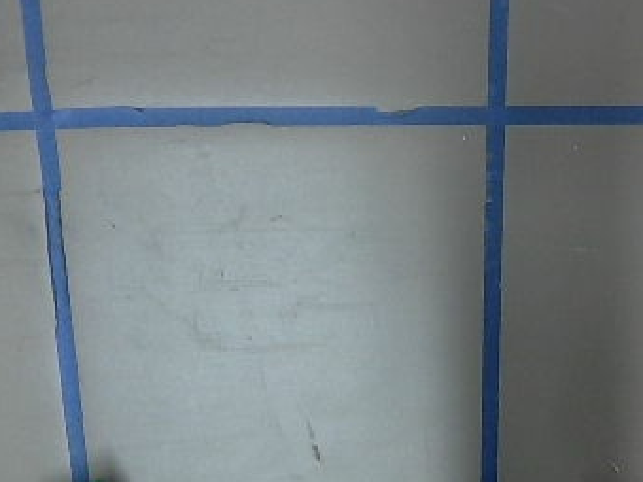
Q: Where along the depth axis is the surface at (437, 178), counting from the camera?
A) 36.5 in B) 136.5 in C) 18.9 in D) 70.6 in
A: C
Q: Find the depth of the surface at (464, 246).
A) 41.4 in B) 19.1 in
A: B
Q: Please determine how far apart the surface at (437, 178) and the surface at (180, 397) are.
A) 12.5 in B) 4.6 in C) 7.6 in
A: C
